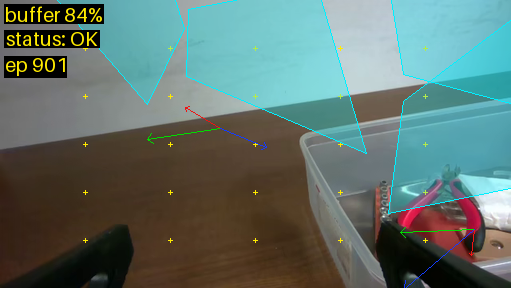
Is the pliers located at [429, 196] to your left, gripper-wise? nope
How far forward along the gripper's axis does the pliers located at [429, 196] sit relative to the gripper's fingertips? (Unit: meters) 0.16 m
